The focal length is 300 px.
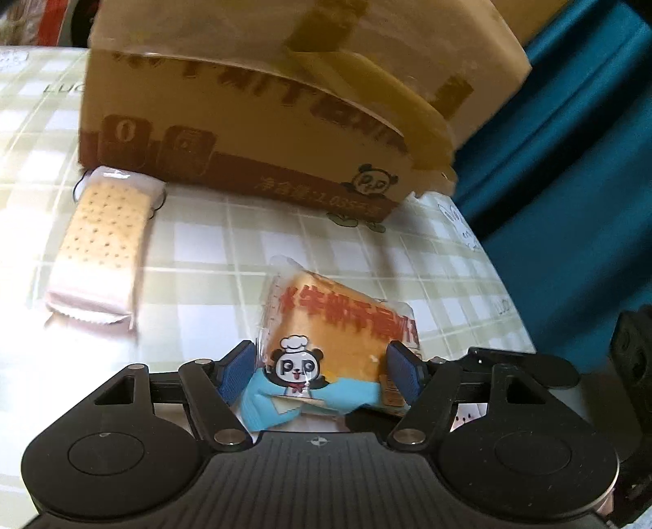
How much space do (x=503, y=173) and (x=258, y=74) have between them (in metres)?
0.61

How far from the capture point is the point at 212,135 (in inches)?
7.08

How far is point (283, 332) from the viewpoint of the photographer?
15.4 cm

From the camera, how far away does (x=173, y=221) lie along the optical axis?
0.629 feet

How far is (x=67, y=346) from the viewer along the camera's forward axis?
0.370 feet

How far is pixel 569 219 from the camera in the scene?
1.422ft

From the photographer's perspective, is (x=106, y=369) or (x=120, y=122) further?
(x=120, y=122)

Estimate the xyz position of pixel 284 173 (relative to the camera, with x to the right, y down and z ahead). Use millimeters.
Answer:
(-31, -82, 231)

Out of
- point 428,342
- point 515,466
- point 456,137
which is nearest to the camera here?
point 515,466

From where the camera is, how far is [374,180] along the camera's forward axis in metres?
0.26

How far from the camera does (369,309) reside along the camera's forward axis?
0.18 m

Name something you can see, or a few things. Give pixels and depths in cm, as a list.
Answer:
- cardboard box (285, 122): 18.8 cm
- checked table (245, 244): 21.7 cm

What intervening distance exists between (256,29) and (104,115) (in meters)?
0.11

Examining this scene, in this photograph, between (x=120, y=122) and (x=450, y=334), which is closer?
(x=120, y=122)

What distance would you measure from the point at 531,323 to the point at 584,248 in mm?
185

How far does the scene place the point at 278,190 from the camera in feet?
0.80

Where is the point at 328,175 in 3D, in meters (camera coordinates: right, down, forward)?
(0.003, -0.085, 0.245)

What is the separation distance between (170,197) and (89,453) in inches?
7.64
